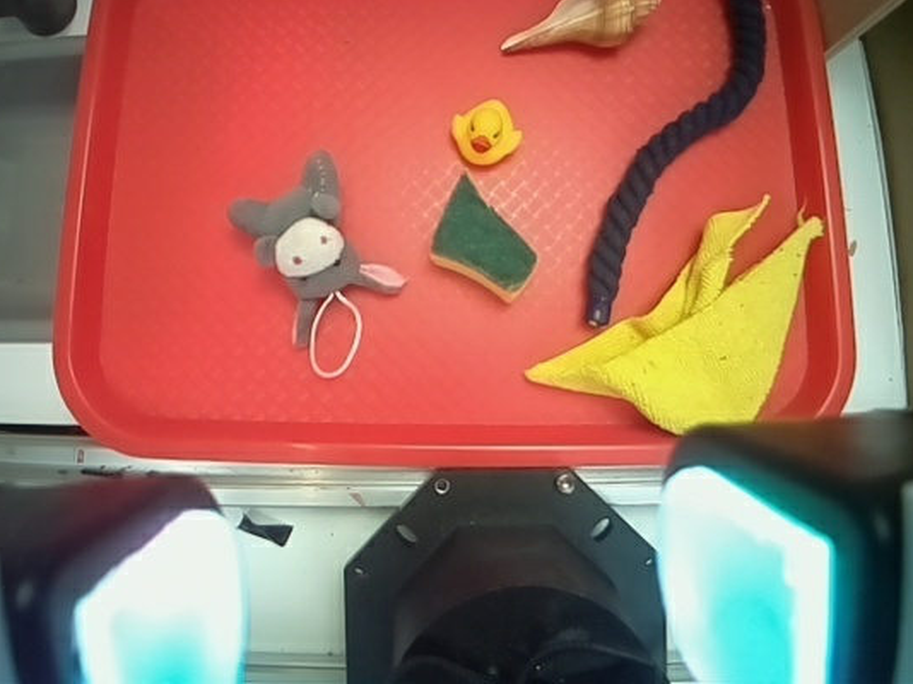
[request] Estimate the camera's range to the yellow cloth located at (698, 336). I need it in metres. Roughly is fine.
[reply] approximately 0.27 m
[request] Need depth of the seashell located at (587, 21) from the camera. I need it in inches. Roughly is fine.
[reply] approximately 12 in
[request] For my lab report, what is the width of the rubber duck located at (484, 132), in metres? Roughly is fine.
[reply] approximately 0.03 m
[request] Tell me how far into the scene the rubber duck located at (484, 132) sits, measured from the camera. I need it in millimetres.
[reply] approximately 294 mm
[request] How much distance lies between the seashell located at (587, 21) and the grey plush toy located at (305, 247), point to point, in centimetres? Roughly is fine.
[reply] approximately 19 cm
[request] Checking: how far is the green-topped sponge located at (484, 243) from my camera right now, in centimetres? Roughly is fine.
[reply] approximately 27 cm
